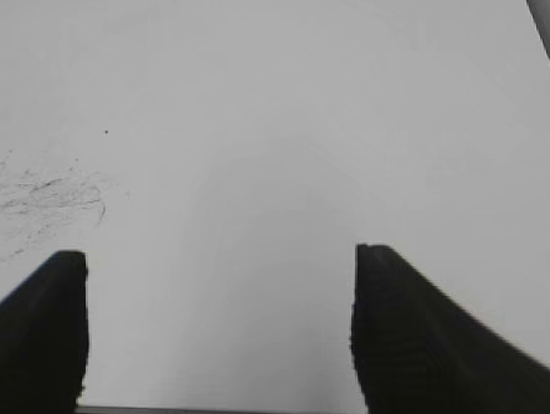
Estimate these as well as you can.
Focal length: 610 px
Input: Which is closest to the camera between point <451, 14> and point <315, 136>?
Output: Point <315, 136>.
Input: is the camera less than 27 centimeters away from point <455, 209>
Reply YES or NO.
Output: NO.
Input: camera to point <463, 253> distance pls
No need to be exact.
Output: Approx. 41 centimeters.
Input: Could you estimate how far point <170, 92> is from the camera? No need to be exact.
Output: Approx. 45 centimeters.
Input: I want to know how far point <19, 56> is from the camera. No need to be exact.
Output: Approx. 45 centimeters.
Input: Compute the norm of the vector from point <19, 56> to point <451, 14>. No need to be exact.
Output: Approx. 36 centimeters.
